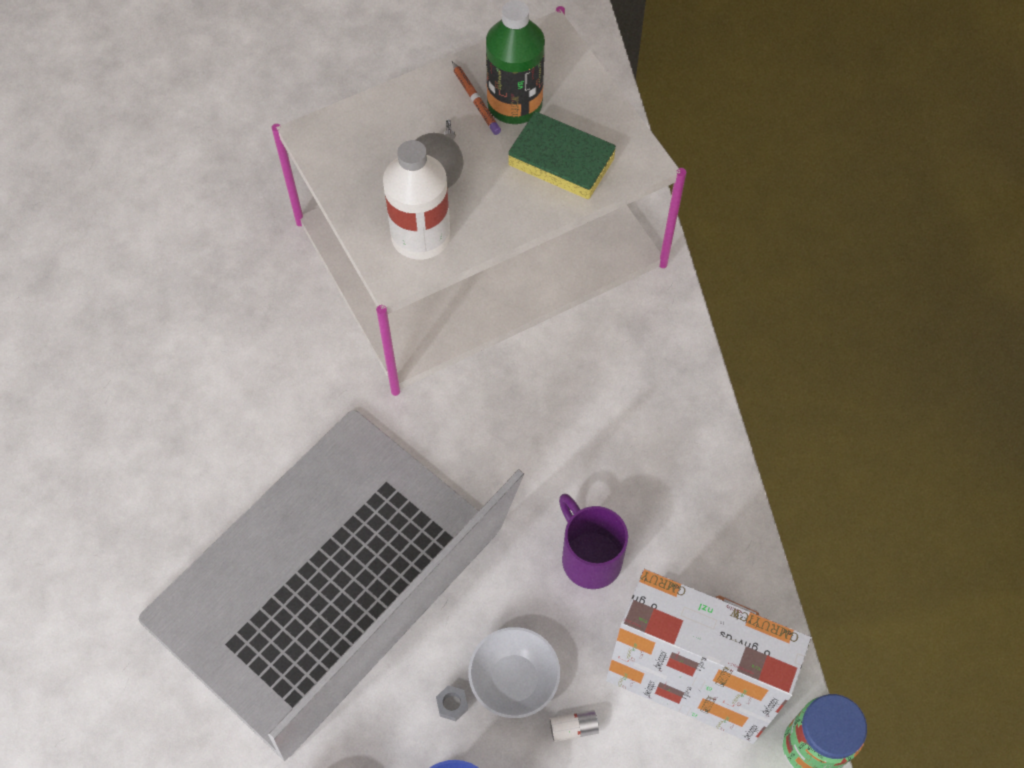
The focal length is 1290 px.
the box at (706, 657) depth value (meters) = 1.23
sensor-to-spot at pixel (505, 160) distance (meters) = 1.52
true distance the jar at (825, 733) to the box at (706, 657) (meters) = 0.18
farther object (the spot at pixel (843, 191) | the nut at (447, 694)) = spot at pixel (843, 191)
